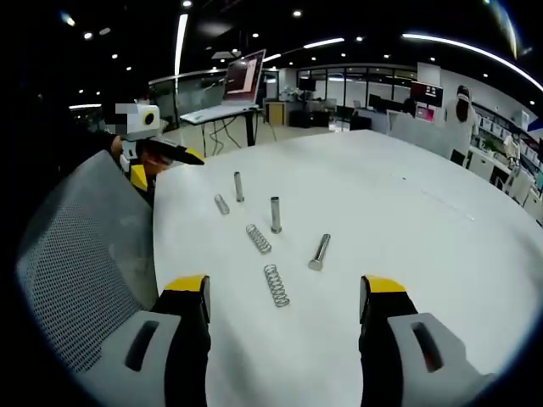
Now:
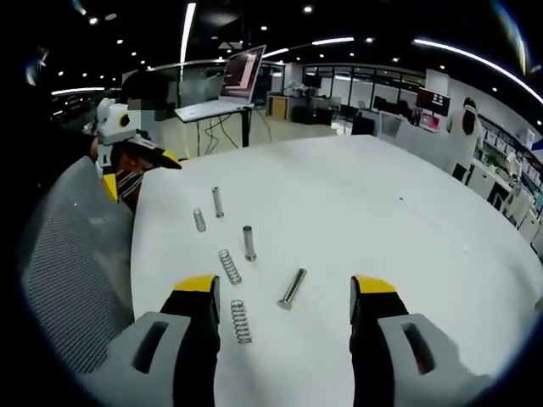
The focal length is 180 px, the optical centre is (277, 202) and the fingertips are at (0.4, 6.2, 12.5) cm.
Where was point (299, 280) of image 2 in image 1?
[325, 243]
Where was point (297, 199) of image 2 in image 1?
[311, 182]
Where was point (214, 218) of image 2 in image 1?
[235, 203]
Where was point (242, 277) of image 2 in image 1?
[271, 246]
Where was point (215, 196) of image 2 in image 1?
[236, 180]
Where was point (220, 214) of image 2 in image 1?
[240, 198]
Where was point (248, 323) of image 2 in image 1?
[283, 286]
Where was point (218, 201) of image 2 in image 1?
[239, 185]
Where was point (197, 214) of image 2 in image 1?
[219, 200]
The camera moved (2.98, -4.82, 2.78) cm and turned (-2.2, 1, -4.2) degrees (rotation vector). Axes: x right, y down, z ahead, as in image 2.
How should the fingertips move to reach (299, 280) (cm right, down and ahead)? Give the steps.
Same point in image 1: (325, 243)
Lens distortion: too large to triangulate
Depth: about 21.7 cm
Right of the camera: about 2.8 cm
Down from the camera: about 10.2 cm
Offset = (right, down, depth) - fingertips = (2.8, 10.2, 21.7) - (0.4, 6.2, 12.5) = (2.4, 4.0, 9.2) cm
Between the fingers? no
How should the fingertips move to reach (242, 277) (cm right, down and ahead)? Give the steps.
Same point in image 1: (271, 246)
Lens distortion: too large to triangulate
Depth: about 22.3 cm
Right of the camera: about -4.8 cm
Down from the camera: about 10.1 cm
Offset = (right, down, depth) - fingertips = (-4.8, 10.1, 22.3) - (0.4, 6.2, 12.5) = (-5.2, 3.9, 9.8) cm
Between the fingers? no
